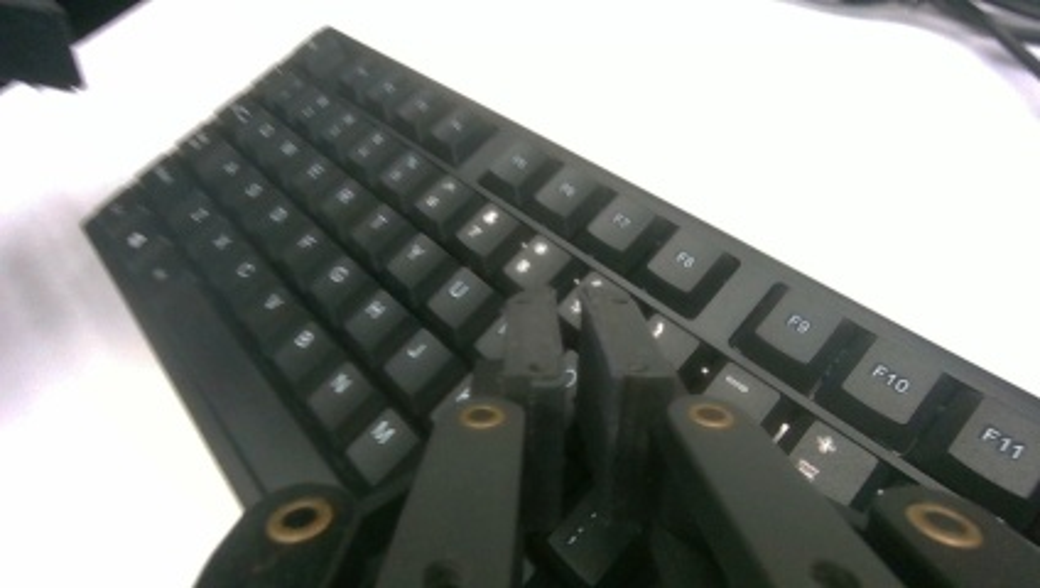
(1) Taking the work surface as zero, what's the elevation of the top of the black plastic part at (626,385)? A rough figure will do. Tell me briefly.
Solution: It reaches 2 inches.
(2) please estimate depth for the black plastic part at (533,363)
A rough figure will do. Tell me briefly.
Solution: 3 inches.
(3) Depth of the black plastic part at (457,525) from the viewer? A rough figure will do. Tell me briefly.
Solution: 2 inches, roughly.
